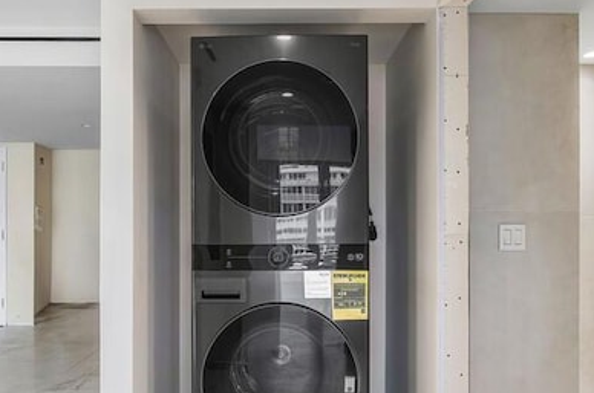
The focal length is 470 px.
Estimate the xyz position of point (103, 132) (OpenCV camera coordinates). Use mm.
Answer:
(-805, -261, 1958)

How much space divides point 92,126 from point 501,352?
181 inches

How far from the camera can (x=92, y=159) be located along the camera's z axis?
6.99 meters

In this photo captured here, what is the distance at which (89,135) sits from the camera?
577 cm

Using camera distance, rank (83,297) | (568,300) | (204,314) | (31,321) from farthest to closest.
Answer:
(83,297), (31,321), (568,300), (204,314)

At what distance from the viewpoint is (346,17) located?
2.17m

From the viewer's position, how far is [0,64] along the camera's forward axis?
310 cm

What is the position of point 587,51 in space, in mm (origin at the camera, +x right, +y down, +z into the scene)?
(1603, -790, 2777)

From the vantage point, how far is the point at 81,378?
3.67 meters

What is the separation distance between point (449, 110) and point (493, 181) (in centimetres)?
54

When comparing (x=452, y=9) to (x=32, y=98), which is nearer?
(x=452, y=9)

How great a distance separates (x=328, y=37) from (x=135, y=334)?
57.7 inches

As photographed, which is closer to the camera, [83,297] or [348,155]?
[348,155]

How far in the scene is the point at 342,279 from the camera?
1.90m

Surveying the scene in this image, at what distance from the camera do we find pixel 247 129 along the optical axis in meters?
1.97

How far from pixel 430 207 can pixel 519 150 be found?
2.04 feet

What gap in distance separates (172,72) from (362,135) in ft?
4.32

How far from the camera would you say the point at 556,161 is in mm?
2370

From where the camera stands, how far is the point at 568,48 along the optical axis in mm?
2411

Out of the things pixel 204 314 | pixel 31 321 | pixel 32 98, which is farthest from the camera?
pixel 31 321

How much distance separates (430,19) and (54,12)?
2.10 m

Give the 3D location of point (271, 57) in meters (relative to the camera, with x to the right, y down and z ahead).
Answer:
(-0.11, -0.56, 1.99)

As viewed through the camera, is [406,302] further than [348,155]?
Yes
